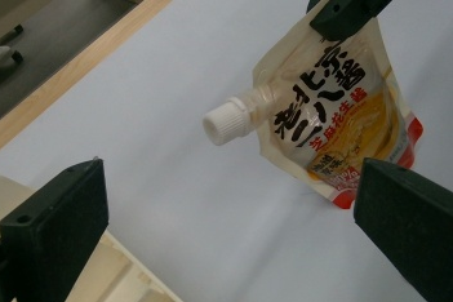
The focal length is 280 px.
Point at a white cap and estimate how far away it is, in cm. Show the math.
Pixel: (227, 121)
Edge pixels: (218, 107), (236, 136)
Size in pixels = √((236 − 218)² + (136 − 107)²) = 34 px
Real size ≈ 1.7 cm
Distance from the camera = focal length × real size ÷ size in pixels = 280 × 1.7 ÷ 34 = 14.0 cm
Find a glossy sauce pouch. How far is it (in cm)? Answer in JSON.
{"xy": [328, 112], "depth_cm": 16.6}
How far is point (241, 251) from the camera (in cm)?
22.8
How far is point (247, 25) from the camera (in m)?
0.375
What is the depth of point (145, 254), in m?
0.243
